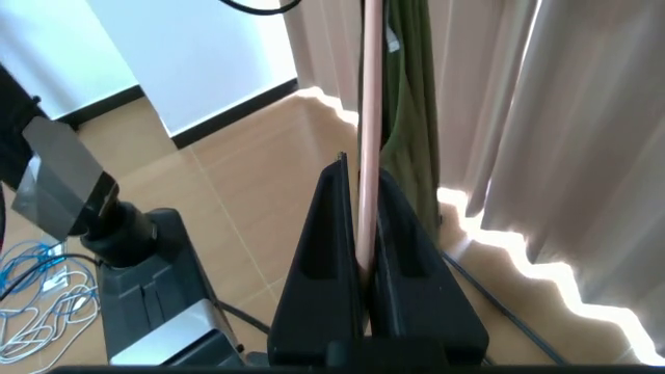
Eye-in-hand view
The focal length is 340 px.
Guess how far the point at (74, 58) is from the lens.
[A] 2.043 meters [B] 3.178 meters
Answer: [A] 2.043 meters
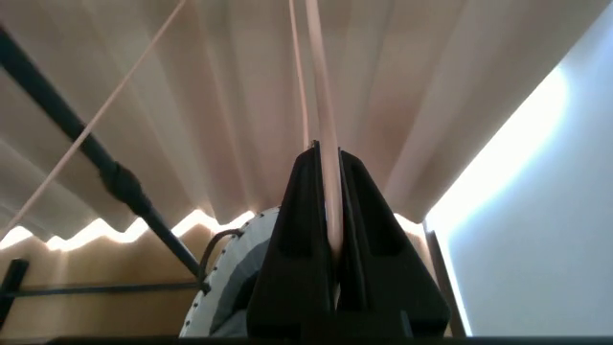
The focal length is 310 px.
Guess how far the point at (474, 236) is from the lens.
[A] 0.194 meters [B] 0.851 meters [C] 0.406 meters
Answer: [B] 0.851 meters
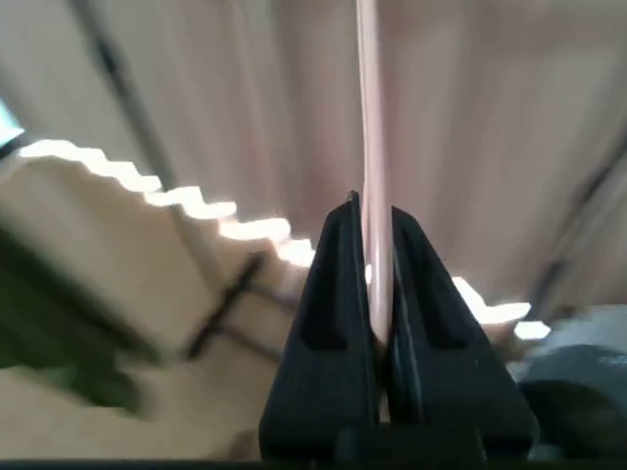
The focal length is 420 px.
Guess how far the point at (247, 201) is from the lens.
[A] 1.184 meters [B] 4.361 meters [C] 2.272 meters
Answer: [A] 1.184 meters
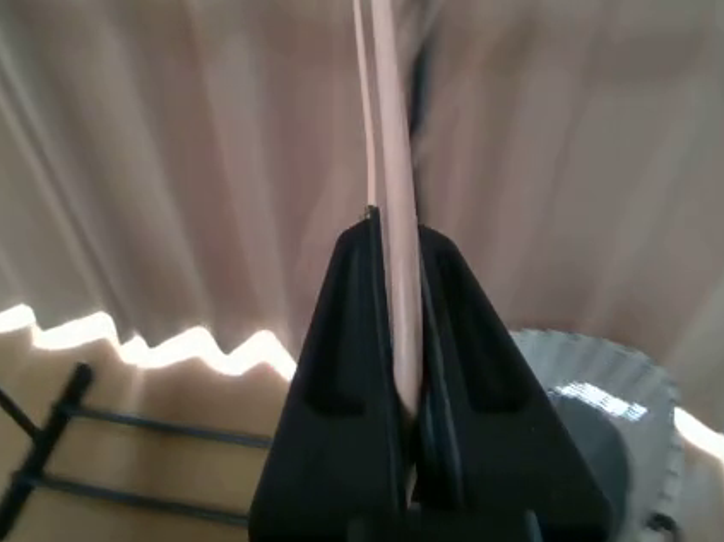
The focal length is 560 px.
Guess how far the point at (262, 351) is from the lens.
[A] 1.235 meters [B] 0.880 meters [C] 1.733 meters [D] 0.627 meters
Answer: [A] 1.235 meters
